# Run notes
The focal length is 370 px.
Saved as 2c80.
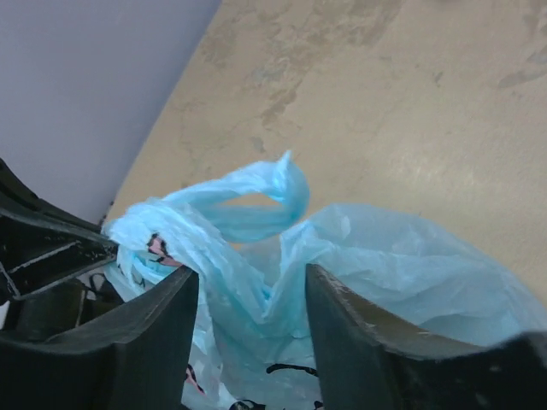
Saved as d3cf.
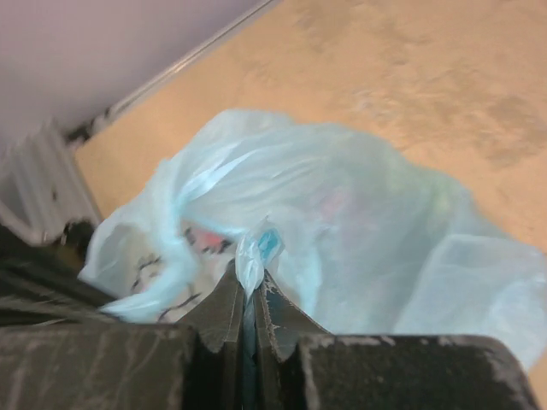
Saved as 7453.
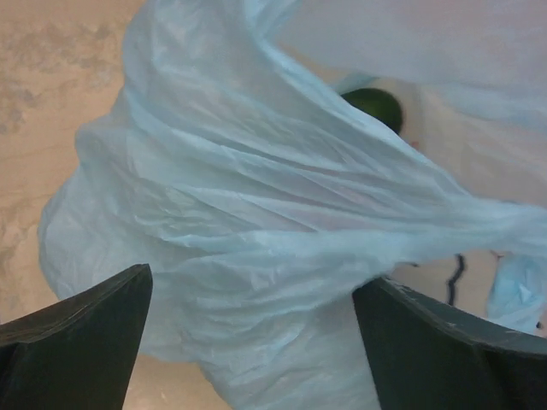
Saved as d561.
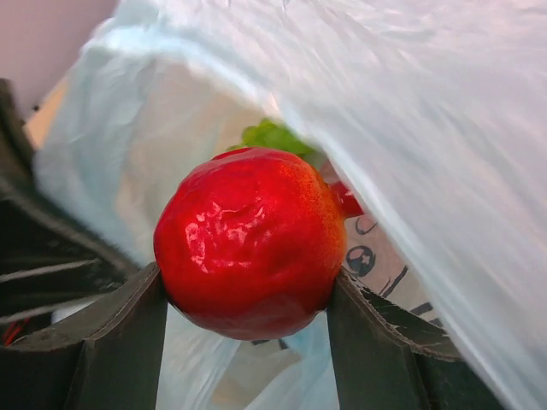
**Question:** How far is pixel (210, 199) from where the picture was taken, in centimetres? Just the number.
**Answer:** 11.0

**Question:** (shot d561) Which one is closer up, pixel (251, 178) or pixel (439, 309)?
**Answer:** pixel (251, 178)

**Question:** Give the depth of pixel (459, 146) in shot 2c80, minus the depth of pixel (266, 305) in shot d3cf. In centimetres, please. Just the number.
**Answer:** 22.5

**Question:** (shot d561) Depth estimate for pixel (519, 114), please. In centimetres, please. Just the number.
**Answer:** 25.8

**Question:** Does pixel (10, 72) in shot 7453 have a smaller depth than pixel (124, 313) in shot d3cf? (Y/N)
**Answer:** N

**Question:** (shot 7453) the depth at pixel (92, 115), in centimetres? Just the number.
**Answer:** 33.2

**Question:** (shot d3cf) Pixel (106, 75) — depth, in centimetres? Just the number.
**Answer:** 55.8

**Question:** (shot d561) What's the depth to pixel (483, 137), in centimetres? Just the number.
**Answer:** 26.0

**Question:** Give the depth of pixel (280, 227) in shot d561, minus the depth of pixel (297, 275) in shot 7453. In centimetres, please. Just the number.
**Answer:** -2.9

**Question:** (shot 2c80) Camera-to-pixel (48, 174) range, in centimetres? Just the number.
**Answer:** 64.4

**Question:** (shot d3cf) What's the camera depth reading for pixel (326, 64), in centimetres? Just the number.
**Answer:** 49.9

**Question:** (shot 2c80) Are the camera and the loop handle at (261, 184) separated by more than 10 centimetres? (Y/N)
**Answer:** Y

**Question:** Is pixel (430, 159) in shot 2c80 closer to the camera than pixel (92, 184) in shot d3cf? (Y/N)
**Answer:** Y

